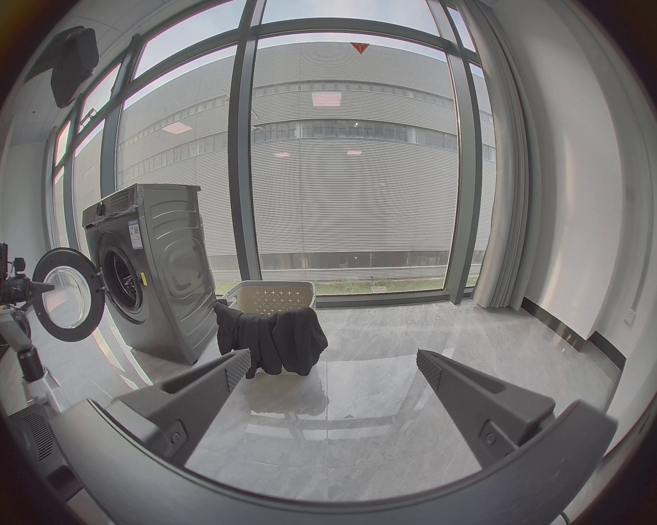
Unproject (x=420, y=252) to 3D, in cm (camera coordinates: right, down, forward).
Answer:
(65.6, -7.1, 118.7)

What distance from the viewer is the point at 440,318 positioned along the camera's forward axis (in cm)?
102.1

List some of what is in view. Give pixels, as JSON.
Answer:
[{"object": "grey washing machine", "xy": [154, 267]}]

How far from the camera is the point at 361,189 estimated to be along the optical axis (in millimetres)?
1046

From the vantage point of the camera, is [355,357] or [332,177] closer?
[355,357]

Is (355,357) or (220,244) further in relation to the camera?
(220,244)

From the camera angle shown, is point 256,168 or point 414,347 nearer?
point 414,347

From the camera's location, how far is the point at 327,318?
43.10 inches

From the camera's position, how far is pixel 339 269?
3.987 feet

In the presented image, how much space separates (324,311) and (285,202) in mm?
749

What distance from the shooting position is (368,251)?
1.18m

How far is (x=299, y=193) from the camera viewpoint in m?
1.05

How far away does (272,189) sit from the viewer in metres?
1.03

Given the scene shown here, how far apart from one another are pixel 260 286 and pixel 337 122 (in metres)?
1.03

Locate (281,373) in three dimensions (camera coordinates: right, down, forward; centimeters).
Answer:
(-20.1, 47.5, 67.6)

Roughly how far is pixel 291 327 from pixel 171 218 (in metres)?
0.68

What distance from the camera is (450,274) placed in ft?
3.92

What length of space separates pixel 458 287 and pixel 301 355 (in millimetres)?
1172
